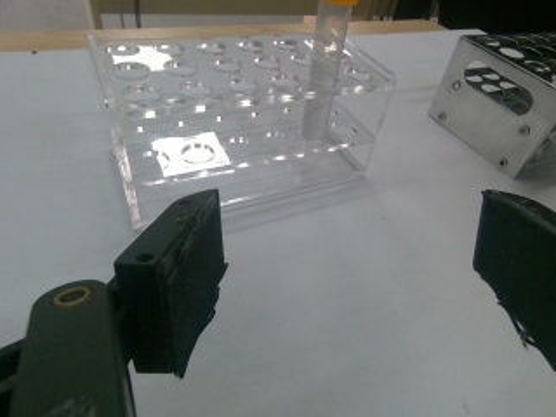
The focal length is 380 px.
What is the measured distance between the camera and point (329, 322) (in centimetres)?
17.6

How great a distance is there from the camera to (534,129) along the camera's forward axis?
256mm

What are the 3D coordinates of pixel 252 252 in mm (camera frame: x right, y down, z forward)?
(-13, 24, 202)

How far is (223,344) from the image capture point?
0.539ft

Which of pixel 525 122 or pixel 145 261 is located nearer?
pixel 145 261

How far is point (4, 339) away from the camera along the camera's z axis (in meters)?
0.158

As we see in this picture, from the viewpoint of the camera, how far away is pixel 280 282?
0.624 ft

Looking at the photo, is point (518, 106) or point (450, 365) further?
point (518, 106)

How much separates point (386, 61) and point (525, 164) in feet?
0.707

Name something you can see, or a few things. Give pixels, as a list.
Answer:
- clear acrylic rack (230, 122)

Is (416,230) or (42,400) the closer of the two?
(42,400)

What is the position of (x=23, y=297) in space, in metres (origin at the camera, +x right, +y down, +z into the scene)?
(-0.110, 0.039, 0.172)

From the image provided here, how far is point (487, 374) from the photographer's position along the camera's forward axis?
163mm

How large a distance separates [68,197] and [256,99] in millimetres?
120

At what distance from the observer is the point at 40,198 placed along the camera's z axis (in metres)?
0.216

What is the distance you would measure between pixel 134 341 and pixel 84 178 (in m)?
0.187

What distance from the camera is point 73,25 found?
6.850 feet

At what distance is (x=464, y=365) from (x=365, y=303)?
2.07 inches
